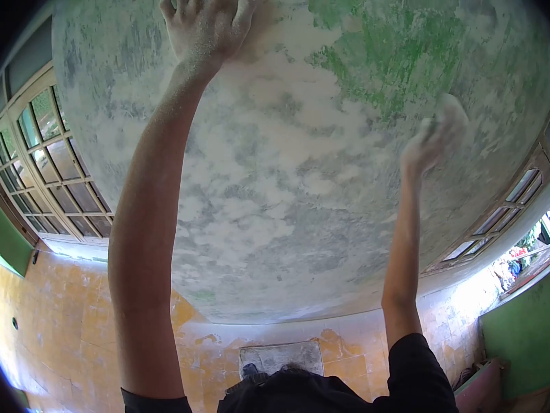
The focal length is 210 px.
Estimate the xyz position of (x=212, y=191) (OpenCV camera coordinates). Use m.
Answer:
(-0.121, -0.030, 0.400)

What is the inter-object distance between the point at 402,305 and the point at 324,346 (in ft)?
5.185

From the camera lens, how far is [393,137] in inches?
12.72

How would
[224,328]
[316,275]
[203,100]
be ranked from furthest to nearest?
1. [224,328]
2. [316,275]
3. [203,100]

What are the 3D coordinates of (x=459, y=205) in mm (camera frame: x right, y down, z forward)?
(602, -12, 496)

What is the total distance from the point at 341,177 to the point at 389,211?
202 mm

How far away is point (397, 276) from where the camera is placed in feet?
1.081

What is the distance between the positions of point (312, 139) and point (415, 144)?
19.1cm

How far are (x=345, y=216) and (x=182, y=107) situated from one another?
0.431 metres

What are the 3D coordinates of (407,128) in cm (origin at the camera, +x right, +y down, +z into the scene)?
(23.2, -14.3, 30.4)

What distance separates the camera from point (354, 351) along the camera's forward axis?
1431mm

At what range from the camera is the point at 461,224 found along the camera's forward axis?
23.41 inches

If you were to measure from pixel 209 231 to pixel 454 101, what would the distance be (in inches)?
23.75

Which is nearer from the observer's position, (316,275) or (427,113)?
(427,113)

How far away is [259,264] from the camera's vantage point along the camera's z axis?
653 mm

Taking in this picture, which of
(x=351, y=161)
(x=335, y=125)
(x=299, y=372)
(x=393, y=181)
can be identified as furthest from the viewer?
(x=299, y=372)

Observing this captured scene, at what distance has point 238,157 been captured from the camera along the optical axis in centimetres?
34.7

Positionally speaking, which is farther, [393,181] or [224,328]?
[224,328]

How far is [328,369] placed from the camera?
1.334 m

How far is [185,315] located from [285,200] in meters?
1.647

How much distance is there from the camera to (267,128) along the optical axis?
308mm

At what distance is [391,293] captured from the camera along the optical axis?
1.079 ft
